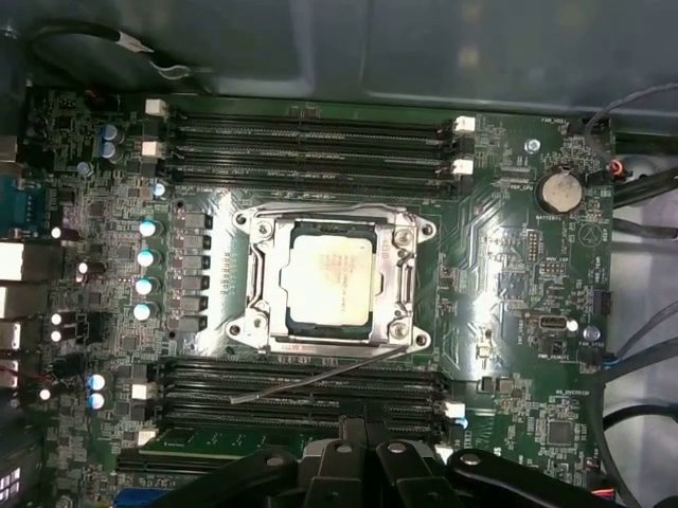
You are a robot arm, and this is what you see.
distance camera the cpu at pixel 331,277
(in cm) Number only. 20.8
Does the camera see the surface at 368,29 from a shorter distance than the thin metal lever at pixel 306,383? Yep.
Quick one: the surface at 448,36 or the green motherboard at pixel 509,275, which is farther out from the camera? green motherboard at pixel 509,275
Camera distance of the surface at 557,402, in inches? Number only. 8.5
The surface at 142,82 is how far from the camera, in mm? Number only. 208
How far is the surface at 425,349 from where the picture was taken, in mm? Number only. 216
